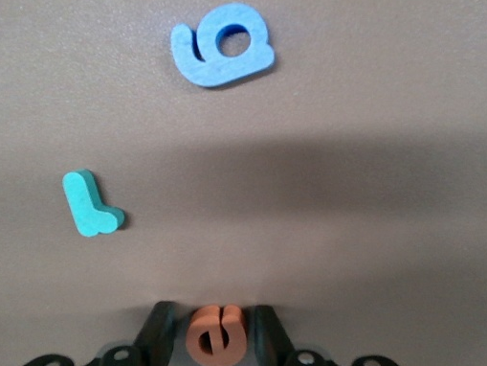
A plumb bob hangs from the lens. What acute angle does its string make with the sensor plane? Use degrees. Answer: 79 deg
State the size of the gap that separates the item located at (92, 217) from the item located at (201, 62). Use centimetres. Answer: 5.1 cm
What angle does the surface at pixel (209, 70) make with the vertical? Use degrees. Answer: 87 deg
